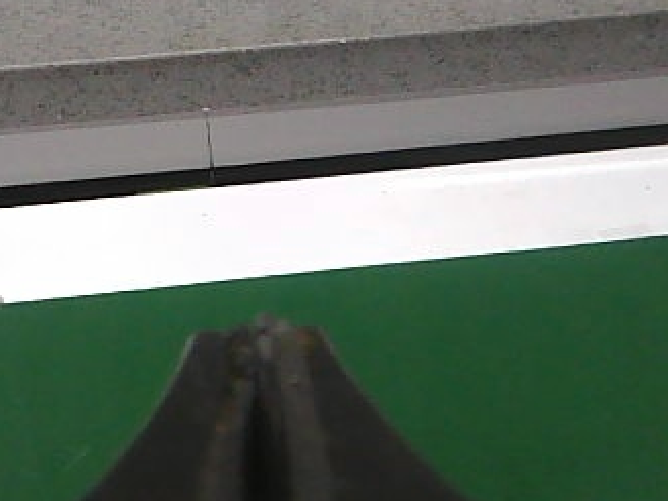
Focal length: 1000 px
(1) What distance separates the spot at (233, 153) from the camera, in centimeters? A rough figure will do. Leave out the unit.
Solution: 61
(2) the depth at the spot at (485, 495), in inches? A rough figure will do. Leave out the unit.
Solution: 14
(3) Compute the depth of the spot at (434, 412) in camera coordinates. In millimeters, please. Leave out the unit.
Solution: 381
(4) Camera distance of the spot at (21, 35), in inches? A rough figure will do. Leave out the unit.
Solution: 22
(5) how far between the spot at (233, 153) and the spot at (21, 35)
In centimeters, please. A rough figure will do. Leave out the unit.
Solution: 14
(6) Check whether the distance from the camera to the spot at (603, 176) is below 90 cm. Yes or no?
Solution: yes
